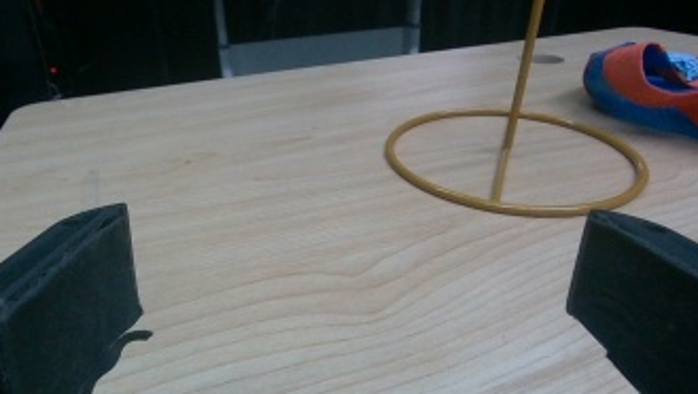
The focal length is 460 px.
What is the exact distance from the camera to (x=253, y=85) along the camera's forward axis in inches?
18.67

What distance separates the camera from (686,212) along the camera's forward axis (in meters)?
0.259

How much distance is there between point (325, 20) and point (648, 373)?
75.09 inches

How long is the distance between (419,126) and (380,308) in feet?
0.691

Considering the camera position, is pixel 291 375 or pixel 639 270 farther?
pixel 291 375

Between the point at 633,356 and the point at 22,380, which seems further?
the point at 633,356

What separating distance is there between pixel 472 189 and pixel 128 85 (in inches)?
65.01

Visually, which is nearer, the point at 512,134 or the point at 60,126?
the point at 512,134

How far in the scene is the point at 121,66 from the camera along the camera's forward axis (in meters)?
1.593

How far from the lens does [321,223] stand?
24.7 cm

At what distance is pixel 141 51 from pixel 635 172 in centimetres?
157.2

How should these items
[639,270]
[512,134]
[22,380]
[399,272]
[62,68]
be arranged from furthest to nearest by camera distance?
1. [62,68]
2. [512,134]
3. [399,272]
4. [639,270]
5. [22,380]

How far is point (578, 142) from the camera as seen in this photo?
0.341m

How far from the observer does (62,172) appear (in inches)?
11.84

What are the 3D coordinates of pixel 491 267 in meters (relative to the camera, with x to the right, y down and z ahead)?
(0.064, 0.033, 0.216)

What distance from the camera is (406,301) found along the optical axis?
0.641 feet

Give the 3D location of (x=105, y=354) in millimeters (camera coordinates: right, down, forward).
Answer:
(-42, 27, 74)

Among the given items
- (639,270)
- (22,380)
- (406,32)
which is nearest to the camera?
(22,380)

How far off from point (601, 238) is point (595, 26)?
65.33 inches

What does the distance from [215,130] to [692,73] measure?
38.9 cm

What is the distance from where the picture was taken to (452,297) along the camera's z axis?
0.648 ft

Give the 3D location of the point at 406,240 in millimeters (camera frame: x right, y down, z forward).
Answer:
(28, 22, 234)

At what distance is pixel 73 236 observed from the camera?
7.0cm
